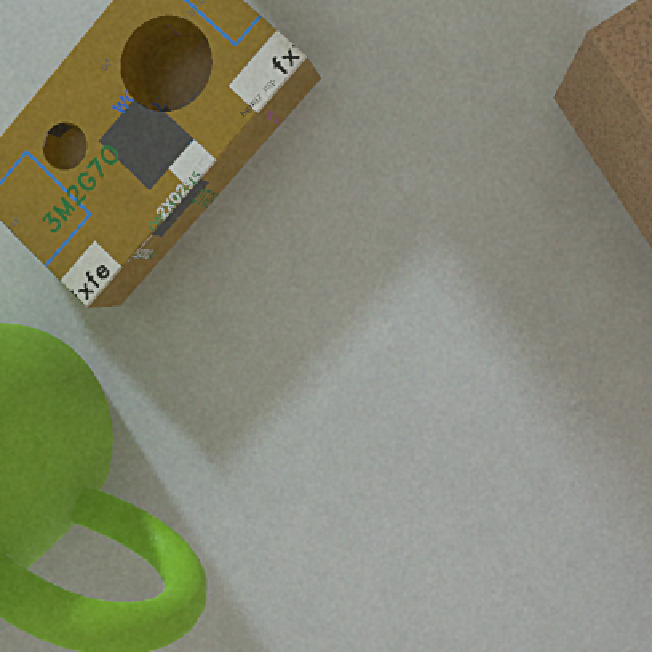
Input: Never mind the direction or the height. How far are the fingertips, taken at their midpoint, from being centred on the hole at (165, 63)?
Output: 9.6 centimeters
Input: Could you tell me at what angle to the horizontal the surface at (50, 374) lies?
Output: 85°
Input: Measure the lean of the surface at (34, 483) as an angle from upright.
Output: 4°
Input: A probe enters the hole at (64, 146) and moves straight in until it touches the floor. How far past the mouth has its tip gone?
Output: 0.8 centimeters
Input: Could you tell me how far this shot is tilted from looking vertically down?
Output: 9°
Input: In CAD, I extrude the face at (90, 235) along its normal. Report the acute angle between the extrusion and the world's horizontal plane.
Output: 90°
